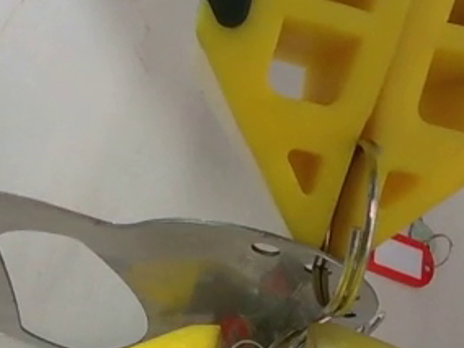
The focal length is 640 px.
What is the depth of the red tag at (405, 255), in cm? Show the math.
Real span ≈ 2.2 cm
Opposite edges: (397, 280), (412, 239)
Apparent span = √((412 - 397)² + (280 - 239)²) = 44 px
Distance = focal length · real span / apparent span = 640 · 2.2 / 44 = 32.0 cm
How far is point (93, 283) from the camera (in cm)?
21.7
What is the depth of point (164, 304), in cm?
10.6
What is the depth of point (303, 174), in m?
0.091
